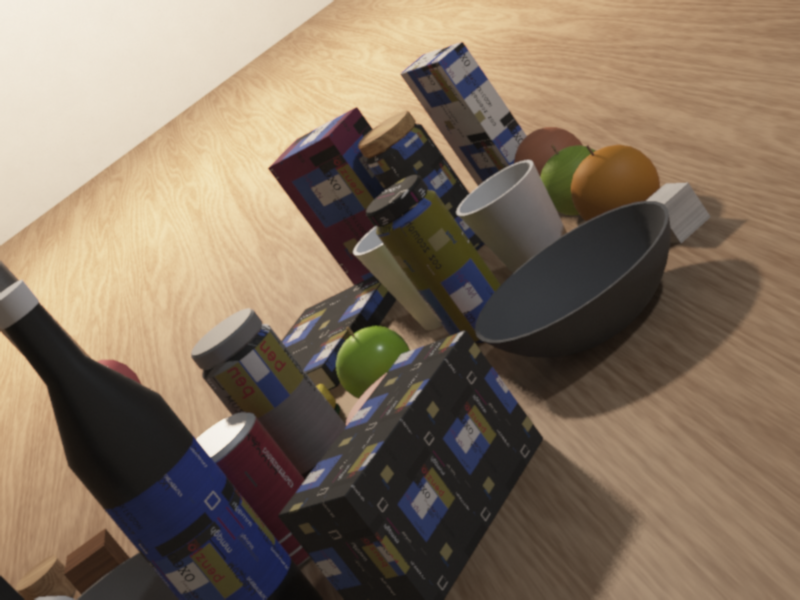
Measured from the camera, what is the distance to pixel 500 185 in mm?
1418

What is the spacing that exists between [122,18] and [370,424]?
142.84 inches

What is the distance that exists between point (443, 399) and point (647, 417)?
0.133 meters

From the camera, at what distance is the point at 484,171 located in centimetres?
161.5

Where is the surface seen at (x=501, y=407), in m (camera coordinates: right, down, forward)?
(0.069, 0.073, 1.073)

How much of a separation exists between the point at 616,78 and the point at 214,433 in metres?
0.817

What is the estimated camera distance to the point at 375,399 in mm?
1064

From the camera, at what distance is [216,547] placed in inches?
40.75

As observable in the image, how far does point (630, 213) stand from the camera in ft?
4.073

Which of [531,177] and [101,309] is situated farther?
[101,309]

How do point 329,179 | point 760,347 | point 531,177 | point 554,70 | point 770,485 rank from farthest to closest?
point 554,70, point 329,179, point 531,177, point 760,347, point 770,485

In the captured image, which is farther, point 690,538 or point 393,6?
point 393,6

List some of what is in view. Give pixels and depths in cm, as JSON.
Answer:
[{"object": "cylinder", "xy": [45, 580], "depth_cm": 143.6}, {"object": "jar", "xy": [268, 387], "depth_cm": 122.7}]

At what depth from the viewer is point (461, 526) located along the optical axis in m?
1.013

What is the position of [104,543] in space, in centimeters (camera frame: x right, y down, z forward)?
(-25.6, 21.1, 136.7)

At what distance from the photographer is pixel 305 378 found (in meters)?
1.252

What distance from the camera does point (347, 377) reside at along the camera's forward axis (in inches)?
52.81

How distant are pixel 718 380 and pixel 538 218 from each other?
38.4cm
